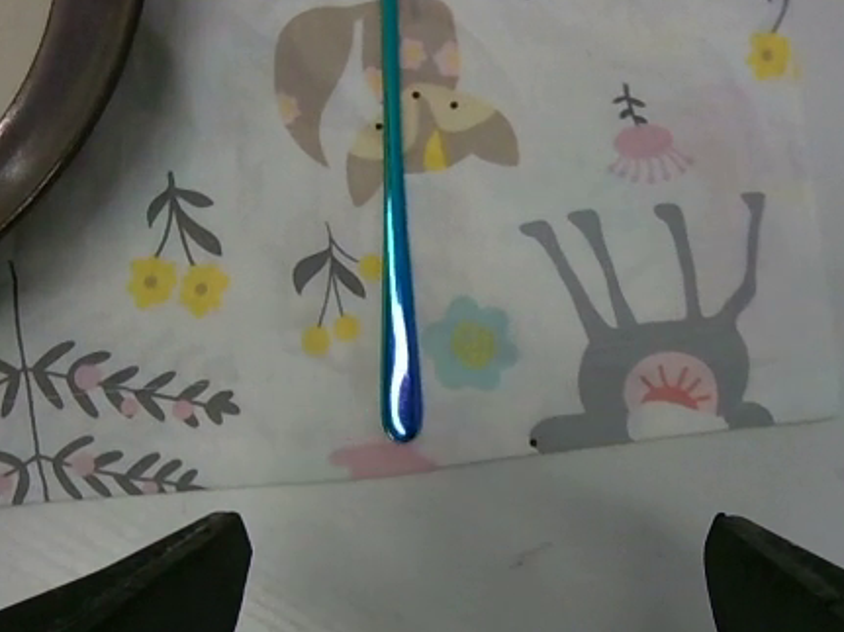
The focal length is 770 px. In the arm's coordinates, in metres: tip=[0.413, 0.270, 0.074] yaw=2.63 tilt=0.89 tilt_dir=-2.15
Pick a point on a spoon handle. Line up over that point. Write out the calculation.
Spoon handle: pixel (402, 361)
Going straight down, the gripper lands at: (454, 504)
Gap right in the picture ≈ -0.014 m
Gap up in the picture ≈ 0.040 m
Picture right, in the arm's axes = (cos(yaw), sin(yaw)) = (cos(2.63), sin(2.63)) = (-0.872, 0.490)
Picture up, in the arm's axes = (-sin(yaw), cos(yaw)) = (-0.490, -0.872)
Move = gap right × picture right + gap up × picture up = -0.014 × (-0.872, 0.490) + 0.040 × (-0.490, -0.872) = (-0.007, -0.042) m
New position = tip + move = (0.413, 0.270) + (-0.007, -0.042) = (0.406, 0.228) m
Distance to move = √((-0.007)² + (-0.042)²) = 0.043 m
Lined up already (within 0.02 m)? 0.043 ≥ 0.02, so no
